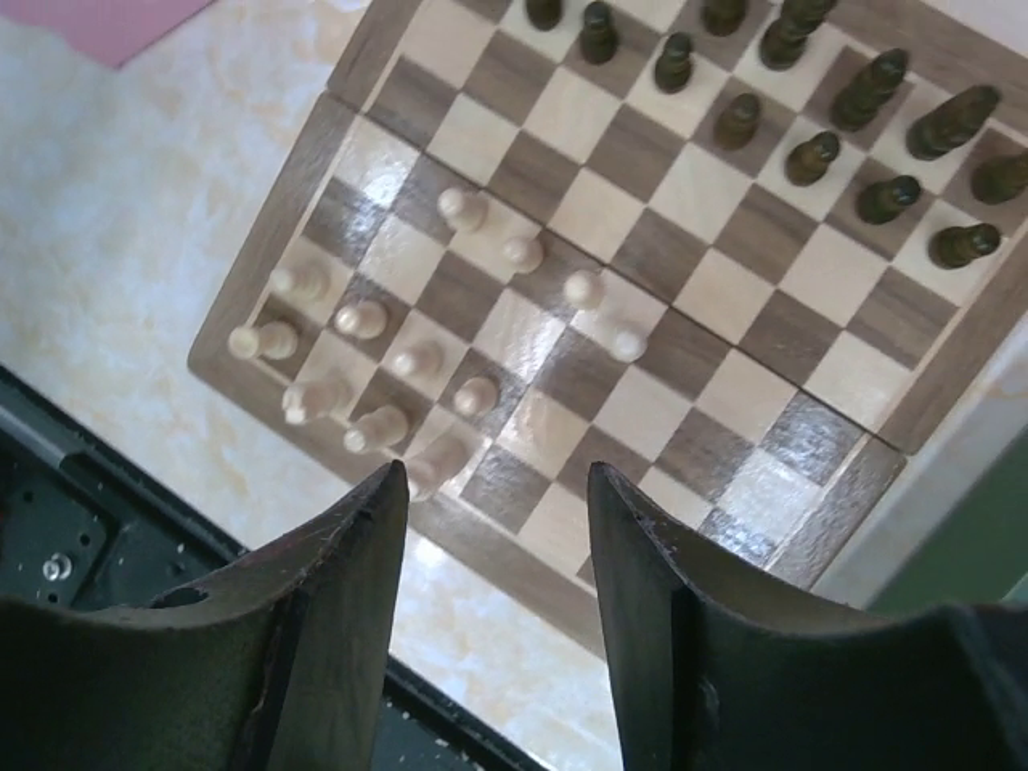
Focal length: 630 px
Determine whether the pink box at x=108, y=31 or the board at x=800, y=322 is closer to the camera.

The nearer one is the board.

I want to know how far the pink box at x=108, y=31 is from the board at x=800, y=322. In centimetres, please. Round it.

Best guess: 33 centimeters.

